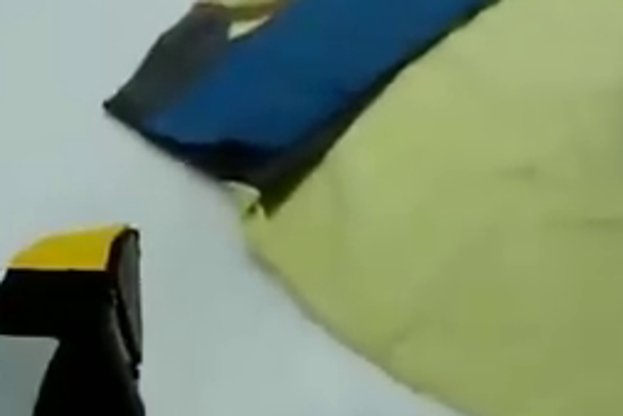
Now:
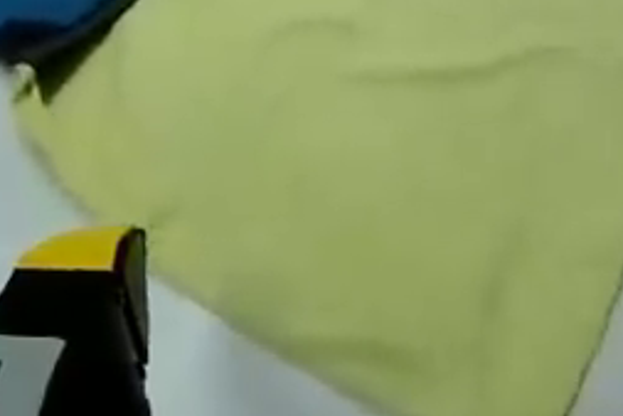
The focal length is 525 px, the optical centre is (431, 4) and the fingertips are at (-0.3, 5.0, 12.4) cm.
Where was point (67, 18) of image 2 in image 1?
[280, 140]
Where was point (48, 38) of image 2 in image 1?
[266, 160]
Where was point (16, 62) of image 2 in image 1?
[229, 179]
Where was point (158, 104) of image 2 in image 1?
[390, 238]
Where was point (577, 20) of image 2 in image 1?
out of view
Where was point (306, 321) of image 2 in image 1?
[526, 414]
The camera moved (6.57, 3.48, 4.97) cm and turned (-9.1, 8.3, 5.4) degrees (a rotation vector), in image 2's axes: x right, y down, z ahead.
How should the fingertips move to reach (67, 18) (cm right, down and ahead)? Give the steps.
Match in image 1: (280, 140)
Lens distortion: too large to triangulate
Estimated depth ≈ 21.6 cm
Right of the camera ≈ -18.2 cm
Down from the camera ≈ 0.7 cm
Offset = (right, down, depth) − fingertips = (-18.2, 0.7, 21.6) − (-0.3, 5.0, 12.4) = (-17.9, -4.3, 9.2) cm
Would closing now pinch that exact spot? no
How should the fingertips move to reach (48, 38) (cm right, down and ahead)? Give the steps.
Match in image 1: (266, 160)
Lens distortion: too large to triangulate
Estimated depth ≈ 20.1 cm
Right of the camera ≈ -18.3 cm
Down from the camera ≈ 1.6 cm
Offset = (right, down, depth) − fingertips = (-18.3, 1.6, 20.1) − (-0.3, 5.0, 12.4) = (-18.0, -3.4, 7.7) cm
Would closing now pinch that exact spot? no
